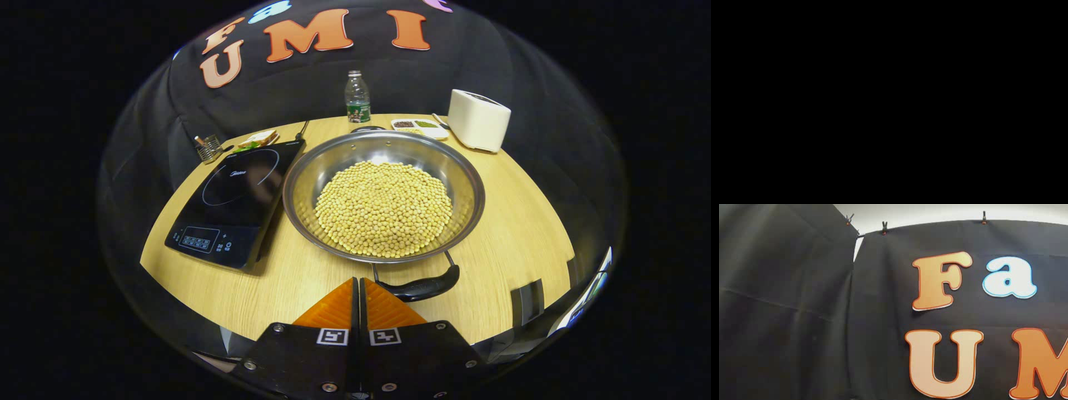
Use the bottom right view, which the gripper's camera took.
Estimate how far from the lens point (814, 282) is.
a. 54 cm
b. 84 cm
b
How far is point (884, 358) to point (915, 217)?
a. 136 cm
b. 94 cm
b
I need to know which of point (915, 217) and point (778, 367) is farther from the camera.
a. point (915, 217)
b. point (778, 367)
a
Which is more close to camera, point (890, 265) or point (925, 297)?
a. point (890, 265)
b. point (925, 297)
b
